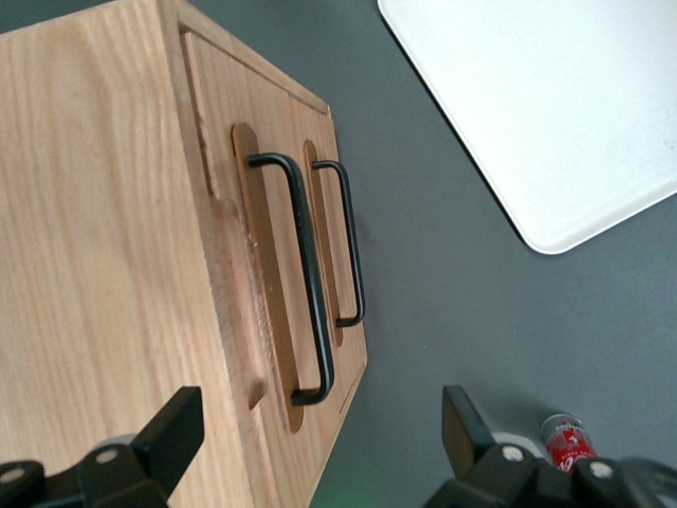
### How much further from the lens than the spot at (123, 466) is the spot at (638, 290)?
37.5 cm

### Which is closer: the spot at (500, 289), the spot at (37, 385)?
the spot at (37, 385)

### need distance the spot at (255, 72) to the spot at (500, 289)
37.8 cm

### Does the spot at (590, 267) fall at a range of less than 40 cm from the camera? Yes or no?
no

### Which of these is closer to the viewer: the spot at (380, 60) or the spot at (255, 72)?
the spot at (255, 72)

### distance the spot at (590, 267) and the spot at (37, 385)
53.8 cm

